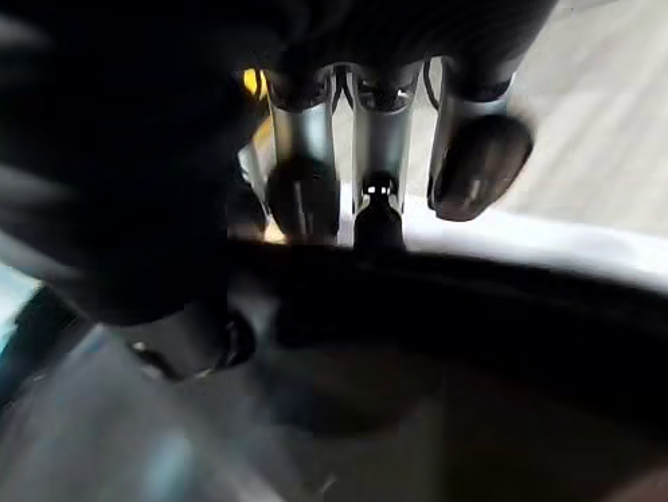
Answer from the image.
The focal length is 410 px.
What depth would a depth sensor at the camera report for pixel (346, 452)? Round it.
Answer:
5 inches
Is the camera closer to pixel (221, 167) than to pixel (592, 277)?
Answer:
yes
Figure out the depth difference between pixel (202, 378) and the closer pixel (476, 74)
Round it.
Answer:
2 inches
i need the depth for pixel (243, 450)
Round it.
Answer:
5 inches
